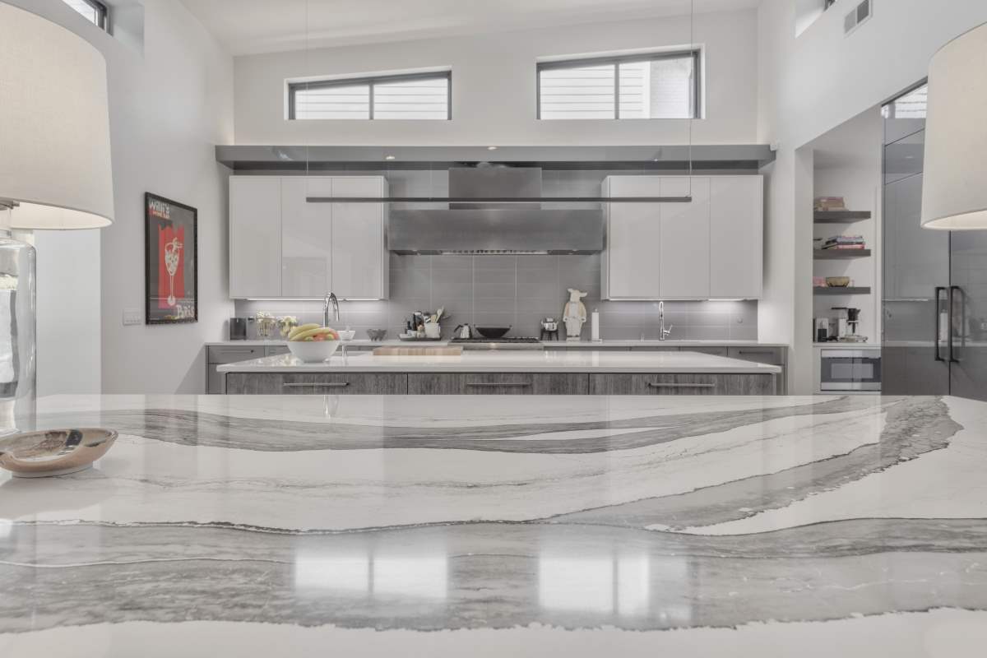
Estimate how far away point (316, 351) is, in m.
2.514
